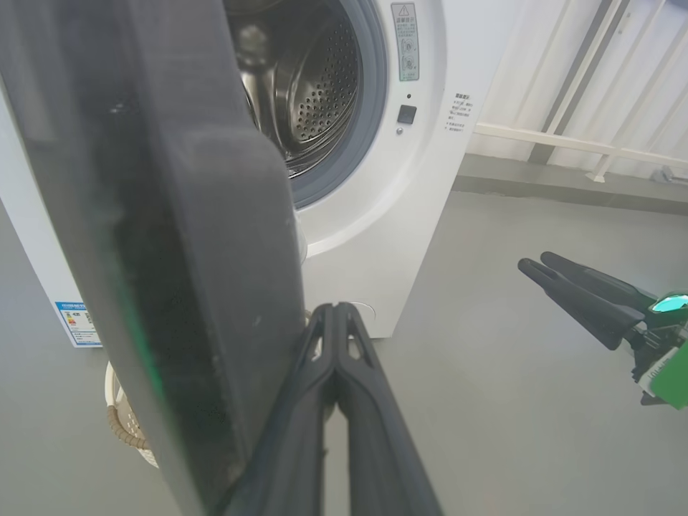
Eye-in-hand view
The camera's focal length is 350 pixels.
Let me know the depth of the surface at (623, 216). approx. 1.512 m
is the surface at (408, 53) nearer to camera compared to the white railing at (603, 107) yes
Checking: how far is the blue label at (75, 322) from my camera right now? approx. 0.555 m
I'd like to know how much farther the surface at (585, 158) is than the surface at (455, 75) from where the camera is. approx. 1.154 m
How far is the surface at (576, 92) away from the white railing at (603, 107)? approx. 0.121 m
